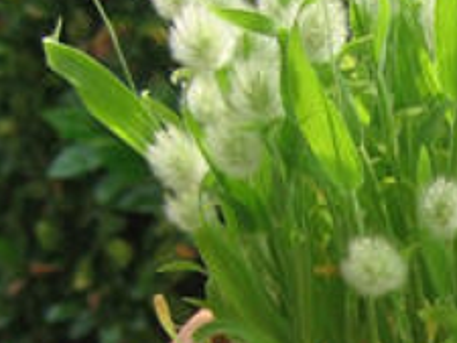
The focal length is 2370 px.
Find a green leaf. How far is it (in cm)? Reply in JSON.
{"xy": [319, 118], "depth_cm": 58.7}
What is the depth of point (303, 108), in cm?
58.6
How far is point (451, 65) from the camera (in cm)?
59.4
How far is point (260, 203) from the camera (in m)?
0.62
